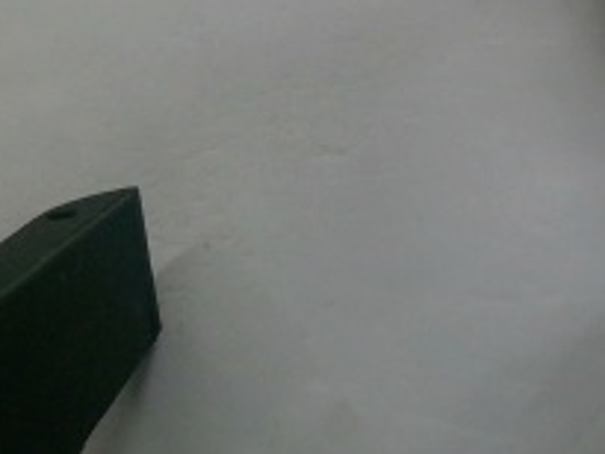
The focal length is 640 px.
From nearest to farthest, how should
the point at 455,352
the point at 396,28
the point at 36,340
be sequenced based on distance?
the point at 36,340 < the point at 455,352 < the point at 396,28

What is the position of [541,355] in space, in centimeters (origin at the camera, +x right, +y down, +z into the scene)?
(3.6, 1.9, 9.2)

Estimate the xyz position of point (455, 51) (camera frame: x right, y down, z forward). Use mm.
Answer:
(29, -33, 118)

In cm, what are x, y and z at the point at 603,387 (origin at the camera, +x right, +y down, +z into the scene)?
(4.4, 2.4, 8.8)

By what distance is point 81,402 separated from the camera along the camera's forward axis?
7.8 centimetres

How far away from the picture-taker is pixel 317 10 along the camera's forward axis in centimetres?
12.7

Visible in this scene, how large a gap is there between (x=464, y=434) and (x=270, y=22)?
0.276ft

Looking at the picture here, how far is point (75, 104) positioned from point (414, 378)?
0.255 feet

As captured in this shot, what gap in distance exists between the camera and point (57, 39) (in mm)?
131

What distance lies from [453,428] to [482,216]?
35 millimetres

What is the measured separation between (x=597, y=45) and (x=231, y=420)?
0.093 metres

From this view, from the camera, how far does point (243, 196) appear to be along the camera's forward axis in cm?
11.1

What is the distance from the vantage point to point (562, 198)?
0.102 metres

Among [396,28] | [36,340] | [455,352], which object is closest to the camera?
[36,340]

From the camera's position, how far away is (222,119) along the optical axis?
0.118m

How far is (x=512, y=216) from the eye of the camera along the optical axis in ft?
0.335

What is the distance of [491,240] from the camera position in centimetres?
10.1

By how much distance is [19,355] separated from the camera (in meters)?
0.069

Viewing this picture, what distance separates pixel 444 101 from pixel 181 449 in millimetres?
71

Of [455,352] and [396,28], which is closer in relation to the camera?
[455,352]

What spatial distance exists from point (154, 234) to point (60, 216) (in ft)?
0.085

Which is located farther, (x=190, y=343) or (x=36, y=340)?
(x=190, y=343)
